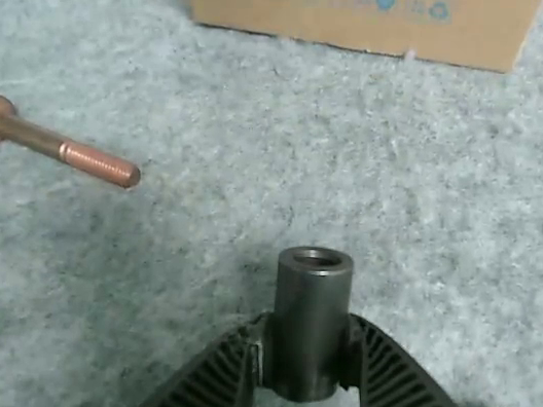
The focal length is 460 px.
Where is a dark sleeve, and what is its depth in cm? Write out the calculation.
Position in the image: (314, 305)
Edge pixels: (294, 401), (319, 247)
Apparent span = sqrt((319 - 294)^2 + (401 - 247)^2) = 156 px
True span ≈ 3.9 cm
Depth = focal length * true span / apparent span = 460 * 3.9 / 156 = 11.5 cm
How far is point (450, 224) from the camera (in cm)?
17.1
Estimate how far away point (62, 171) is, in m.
0.186
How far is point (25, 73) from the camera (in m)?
0.215
